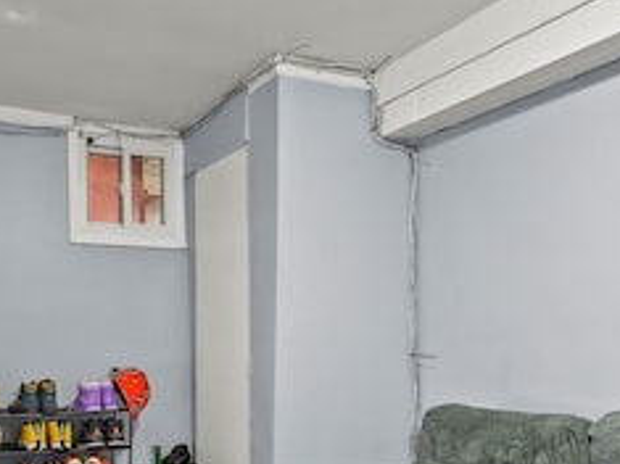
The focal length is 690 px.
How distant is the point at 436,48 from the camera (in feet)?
10.3

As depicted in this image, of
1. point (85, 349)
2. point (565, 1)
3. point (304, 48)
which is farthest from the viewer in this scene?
point (85, 349)

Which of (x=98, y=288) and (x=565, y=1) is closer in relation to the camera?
(x=565, y=1)

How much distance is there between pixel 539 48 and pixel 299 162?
3.39 ft

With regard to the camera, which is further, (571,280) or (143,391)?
(143,391)

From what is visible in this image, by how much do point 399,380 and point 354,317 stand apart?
0.39 metres

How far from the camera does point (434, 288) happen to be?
131 inches

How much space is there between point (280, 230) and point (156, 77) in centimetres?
101

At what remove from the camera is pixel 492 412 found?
2.79 meters

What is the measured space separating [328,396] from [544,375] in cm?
89

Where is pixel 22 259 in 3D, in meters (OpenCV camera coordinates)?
(-1.65, 0.16, 3.70)

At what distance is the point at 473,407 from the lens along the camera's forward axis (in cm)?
299

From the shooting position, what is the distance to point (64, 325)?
3.76 meters

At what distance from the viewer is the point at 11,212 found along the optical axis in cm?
369

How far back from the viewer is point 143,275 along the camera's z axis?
13.2 feet

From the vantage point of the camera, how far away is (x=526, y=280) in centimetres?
294

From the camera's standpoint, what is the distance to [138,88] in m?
3.53

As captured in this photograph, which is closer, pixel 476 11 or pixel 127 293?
pixel 476 11

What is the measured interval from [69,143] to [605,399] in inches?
117

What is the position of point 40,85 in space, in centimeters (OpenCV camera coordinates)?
(-138, -73, 341)

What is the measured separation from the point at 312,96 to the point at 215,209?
86cm

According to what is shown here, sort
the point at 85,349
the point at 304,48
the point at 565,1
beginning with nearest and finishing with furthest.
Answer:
the point at 565,1
the point at 304,48
the point at 85,349

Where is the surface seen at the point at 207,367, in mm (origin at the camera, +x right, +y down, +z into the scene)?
(-603, 776, 3783)
